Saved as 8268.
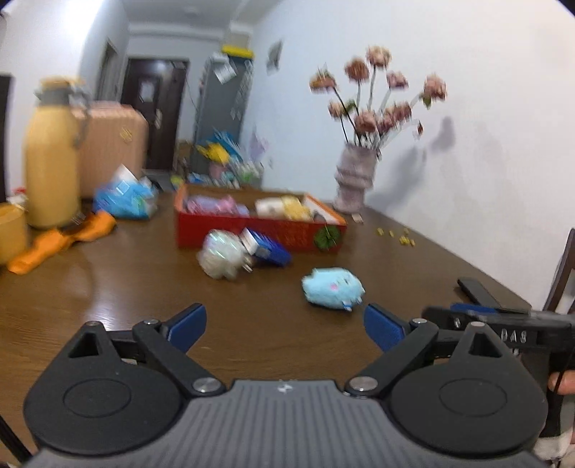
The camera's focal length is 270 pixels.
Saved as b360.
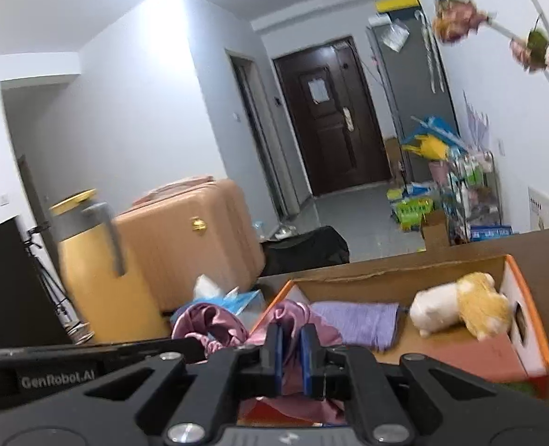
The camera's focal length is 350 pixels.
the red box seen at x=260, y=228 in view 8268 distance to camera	47.2 cm
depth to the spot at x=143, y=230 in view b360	64.7 cm
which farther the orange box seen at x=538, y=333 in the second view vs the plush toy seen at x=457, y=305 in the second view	The plush toy
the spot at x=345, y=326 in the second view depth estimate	43.3 cm
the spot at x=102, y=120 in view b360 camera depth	311.9 cm
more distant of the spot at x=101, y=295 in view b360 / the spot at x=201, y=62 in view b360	The spot at x=201, y=62 in view b360
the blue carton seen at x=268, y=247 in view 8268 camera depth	42.4 cm
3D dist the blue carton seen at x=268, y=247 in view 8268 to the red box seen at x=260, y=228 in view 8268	6.0 cm
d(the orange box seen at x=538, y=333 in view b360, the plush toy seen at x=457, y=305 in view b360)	13.9 cm
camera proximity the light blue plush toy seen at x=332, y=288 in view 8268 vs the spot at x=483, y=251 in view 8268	The light blue plush toy seen at x=332, y=288 in view 8268
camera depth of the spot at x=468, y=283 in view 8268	49.5 cm
